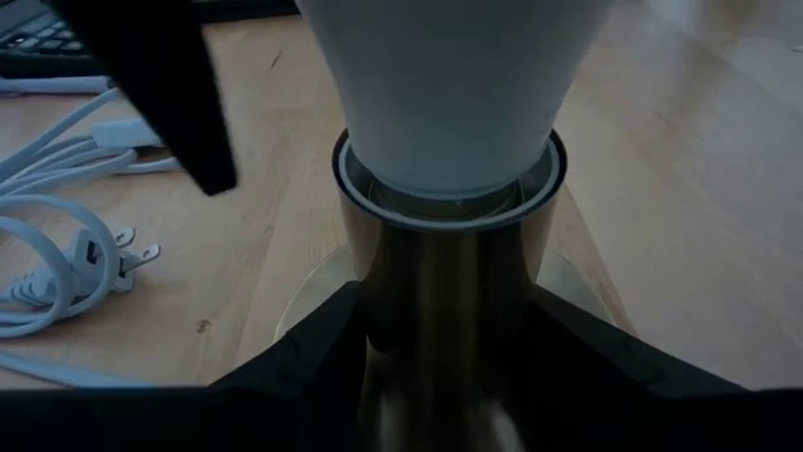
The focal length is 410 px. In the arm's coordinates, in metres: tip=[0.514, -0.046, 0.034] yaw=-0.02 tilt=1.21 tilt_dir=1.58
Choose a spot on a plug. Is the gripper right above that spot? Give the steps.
Plug: at (75, 252)
Where the gripper would land: (443, 361)
Offset right in the picture ≈ -0.132 m
Offset up in the picture ≈ 0.036 m
Picture right, in the arm's axes = (cos(yaw), sin(yaw)) = (cos(-0.02), sin(-0.02)) = (1.000, -0.020)
Picture up, in the arm's axes = (-sin(yaw), cos(yaw)) = (0.020, 1.000)
Move = offset right × picture right + offset up × picture up = -0.132 × (1.000, -0.020) + 0.036 × (0.020, 1.000) = (-0.131, 0.039) m
New position = tip + move = (0.514, -0.046) + (-0.131, 0.039) = (0.383, -0.007) m
Length of the move = √((-0.131)² + 0.039²) = 0.137 m
Lined up (within 0.02 m)? 0.137 ≥ 0.02, so no
